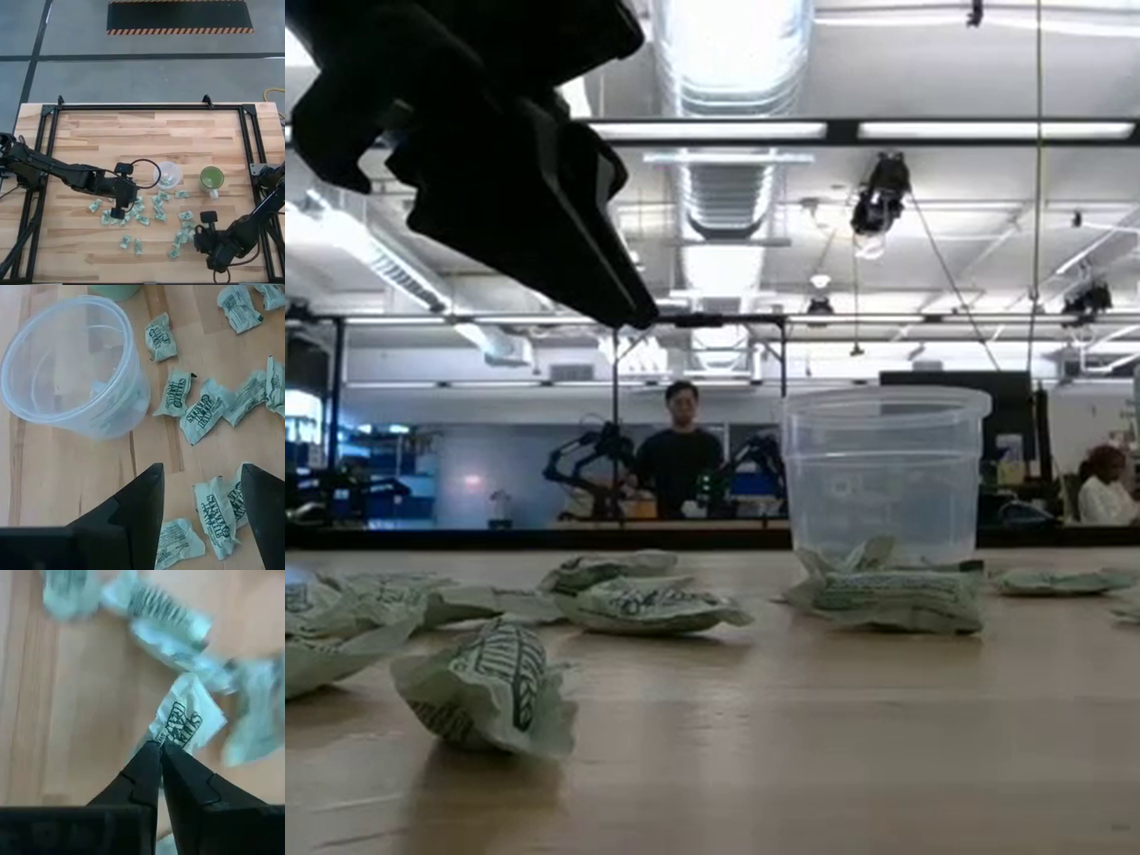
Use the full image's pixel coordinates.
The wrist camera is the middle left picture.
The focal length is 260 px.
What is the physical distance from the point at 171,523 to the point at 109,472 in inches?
2.93

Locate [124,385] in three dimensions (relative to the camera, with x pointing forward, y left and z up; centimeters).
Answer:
(18.2, 1.1, 2.9)

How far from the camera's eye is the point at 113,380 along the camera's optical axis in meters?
0.170

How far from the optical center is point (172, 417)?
23.9 cm

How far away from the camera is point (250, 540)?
0.592 feet

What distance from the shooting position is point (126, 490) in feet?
0.265

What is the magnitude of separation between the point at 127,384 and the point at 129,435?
73mm

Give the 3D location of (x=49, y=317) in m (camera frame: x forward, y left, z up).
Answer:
(0.219, 0.073, 0.088)

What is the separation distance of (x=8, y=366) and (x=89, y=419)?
8.0 cm

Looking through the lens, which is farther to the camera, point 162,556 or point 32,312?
point 32,312

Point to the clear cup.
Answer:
[70, 368]

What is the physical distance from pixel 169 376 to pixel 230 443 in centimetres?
8.9

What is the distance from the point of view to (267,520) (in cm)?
7.6

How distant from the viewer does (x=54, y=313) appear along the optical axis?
218 mm

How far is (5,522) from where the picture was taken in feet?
0.854

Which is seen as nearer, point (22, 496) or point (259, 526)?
point (259, 526)

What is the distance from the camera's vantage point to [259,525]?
0.268 feet
